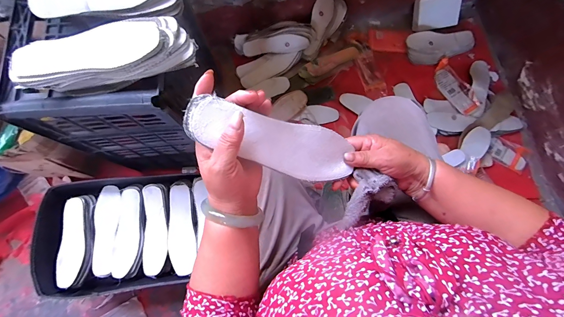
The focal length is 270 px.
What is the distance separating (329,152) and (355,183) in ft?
0.20

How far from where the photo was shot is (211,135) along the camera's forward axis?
0.28 meters

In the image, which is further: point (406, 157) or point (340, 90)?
point (340, 90)

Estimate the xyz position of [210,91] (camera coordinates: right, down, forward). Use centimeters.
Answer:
(-7.7, -7.2, 29.5)

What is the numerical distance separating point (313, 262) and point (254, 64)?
80.5 cm

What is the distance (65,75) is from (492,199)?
633 millimetres

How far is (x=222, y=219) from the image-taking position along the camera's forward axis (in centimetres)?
31.0

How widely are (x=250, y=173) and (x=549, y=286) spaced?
0.916 feet

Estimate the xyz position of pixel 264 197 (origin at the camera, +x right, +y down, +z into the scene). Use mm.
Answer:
(-28, 63, 441)

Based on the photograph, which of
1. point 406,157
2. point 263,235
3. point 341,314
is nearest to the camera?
point 341,314

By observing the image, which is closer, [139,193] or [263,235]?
[263,235]

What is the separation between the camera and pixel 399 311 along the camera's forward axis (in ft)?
0.76

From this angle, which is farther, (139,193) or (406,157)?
(139,193)

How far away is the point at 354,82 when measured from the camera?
0.97m

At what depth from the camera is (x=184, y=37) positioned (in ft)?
1.50

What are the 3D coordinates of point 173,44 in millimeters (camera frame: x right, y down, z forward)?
(-170, -179, 432)

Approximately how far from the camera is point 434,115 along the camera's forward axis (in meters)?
0.92

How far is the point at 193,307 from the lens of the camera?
1.018ft

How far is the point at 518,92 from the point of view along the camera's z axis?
3.002ft

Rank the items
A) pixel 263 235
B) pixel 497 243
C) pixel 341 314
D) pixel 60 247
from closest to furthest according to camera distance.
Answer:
pixel 341 314 → pixel 497 243 → pixel 263 235 → pixel 60 247

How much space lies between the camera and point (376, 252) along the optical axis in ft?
0.92

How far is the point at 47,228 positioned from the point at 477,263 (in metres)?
0.90

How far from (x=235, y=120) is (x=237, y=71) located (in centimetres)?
75.2
